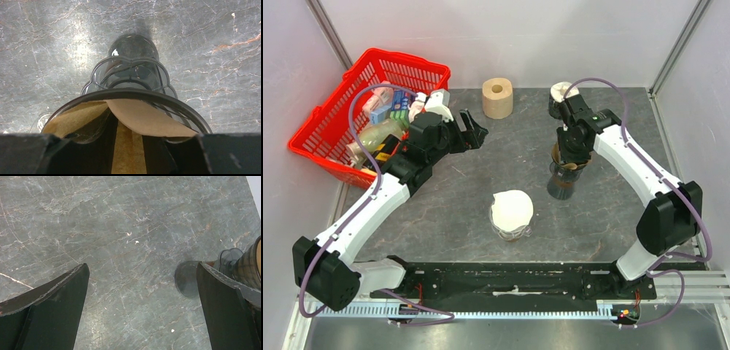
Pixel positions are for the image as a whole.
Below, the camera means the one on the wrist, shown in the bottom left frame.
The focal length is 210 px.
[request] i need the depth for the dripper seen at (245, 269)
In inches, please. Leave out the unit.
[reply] 12.7
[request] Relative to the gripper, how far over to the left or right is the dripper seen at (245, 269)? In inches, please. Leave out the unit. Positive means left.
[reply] -6.3
